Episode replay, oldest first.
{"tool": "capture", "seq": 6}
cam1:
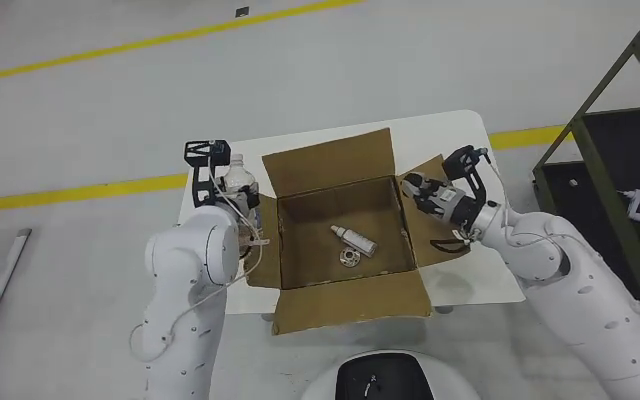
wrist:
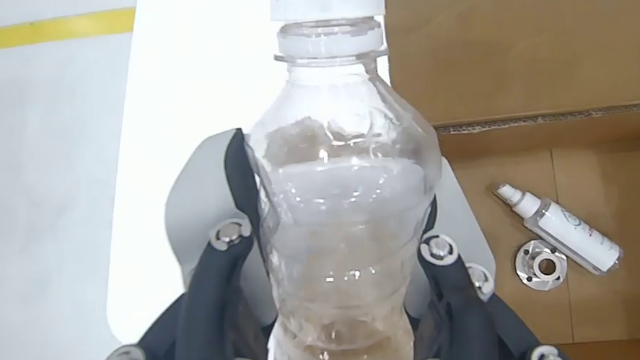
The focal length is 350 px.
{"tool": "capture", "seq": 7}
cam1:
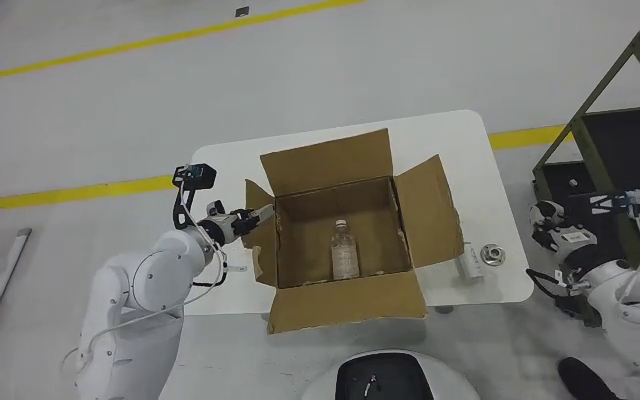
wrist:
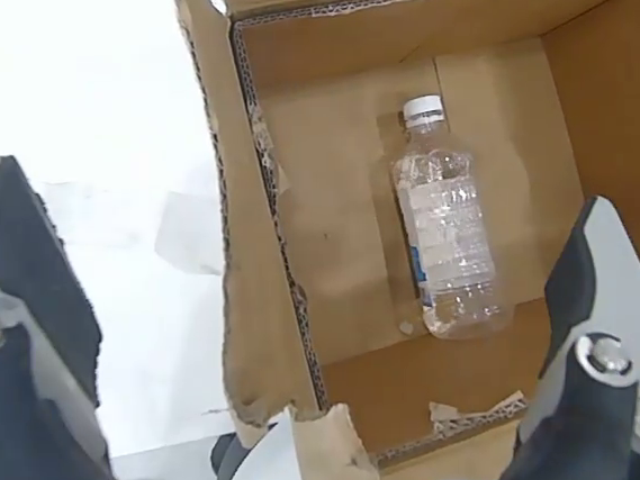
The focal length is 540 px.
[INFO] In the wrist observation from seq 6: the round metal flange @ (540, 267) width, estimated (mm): 57
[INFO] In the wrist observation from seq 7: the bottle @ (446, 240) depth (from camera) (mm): 400
